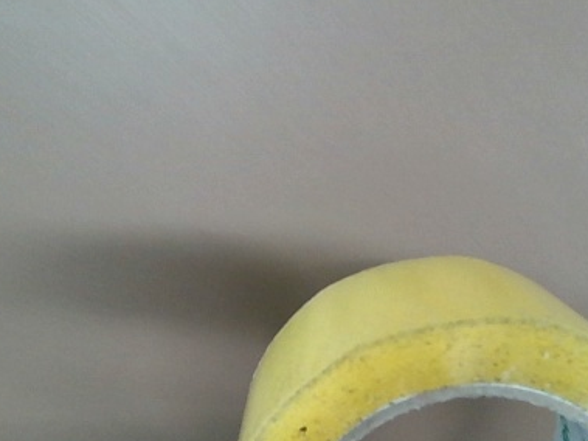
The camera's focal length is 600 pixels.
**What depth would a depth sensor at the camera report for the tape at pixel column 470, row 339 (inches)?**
Approximately 4.6 inches.

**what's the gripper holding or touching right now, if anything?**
nothing that can be seen

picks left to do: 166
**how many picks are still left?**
there are 166 picks left to do.

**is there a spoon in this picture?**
no, there's no spoon in view.

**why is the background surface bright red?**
it's not red, it's greyish

